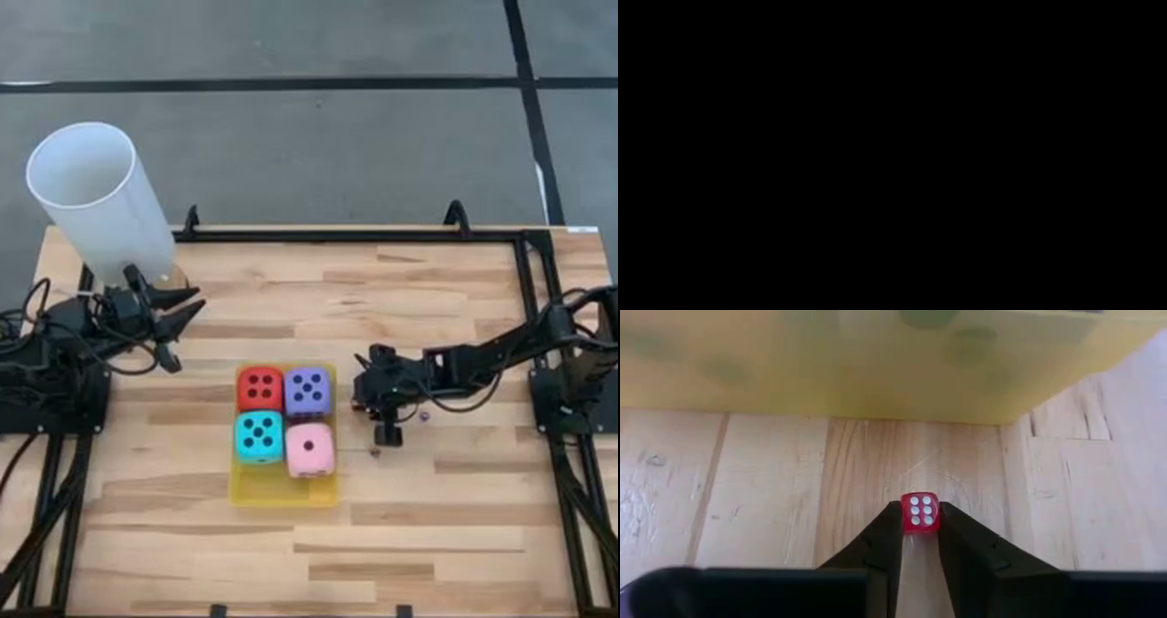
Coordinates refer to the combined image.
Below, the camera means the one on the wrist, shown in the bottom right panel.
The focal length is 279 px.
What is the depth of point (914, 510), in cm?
10.2
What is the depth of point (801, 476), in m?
0.115
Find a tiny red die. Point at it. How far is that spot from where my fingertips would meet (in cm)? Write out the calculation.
Where the fingertips would meet: pixel (921, 512), depth ≈ 10.9 cm
Tiny red die: pixel (919, 513), depth ≈ 10.1 cm
Ahead = object depth − fingertip depth = 10.1 − 10.9 = -0.8 cm
Right of the fingertips ≈ -0.1 cm
Down from the fingertips ≈ -0.1 cm
Distance = √(ahead² + right² + down²) = √((-0.8)² + (-0.1)² + (-0.1)²) = 0.8 cm
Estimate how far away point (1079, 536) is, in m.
0.113
